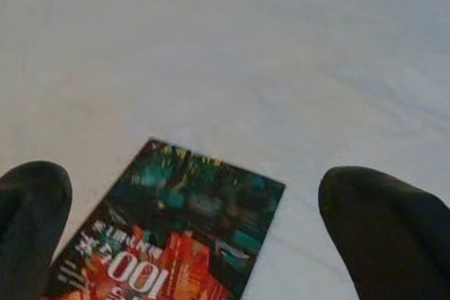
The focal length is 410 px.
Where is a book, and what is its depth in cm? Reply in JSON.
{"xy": [149, 279], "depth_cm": 30.5}
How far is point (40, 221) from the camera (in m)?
0.08
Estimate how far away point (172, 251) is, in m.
0.32
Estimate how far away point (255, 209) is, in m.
0.35
